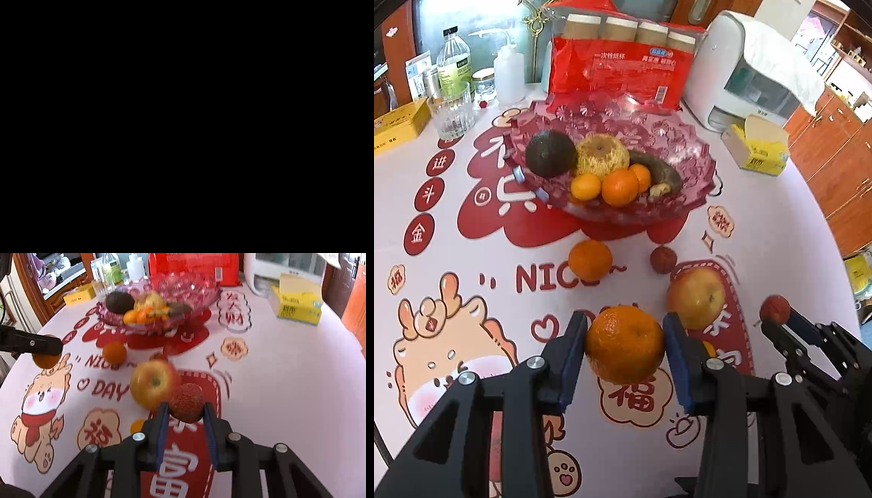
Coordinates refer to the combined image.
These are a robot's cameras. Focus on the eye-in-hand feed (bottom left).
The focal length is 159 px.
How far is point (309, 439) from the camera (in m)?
0.153
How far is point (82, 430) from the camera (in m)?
0.190
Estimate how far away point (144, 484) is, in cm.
14.4
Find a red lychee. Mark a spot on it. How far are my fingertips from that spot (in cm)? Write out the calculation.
Where the fingertips would meet: pixel (187, 408), depth ≈ 12.9 cm
Red lychee: pixel (187, 403), depth ≈ 10.8 cm
Forward = object depth − fingertip depth = 10.8 − 12.9 = -2.1 cm
Right of the fingertips ≈ 0.0 cm
Down from the fingertips ≈ -1.0 cm
Straight-line distance = √(forward² + right² + down²) = √((-2.1)² + 0.0² + (-1.0)²) = 2.3 cm
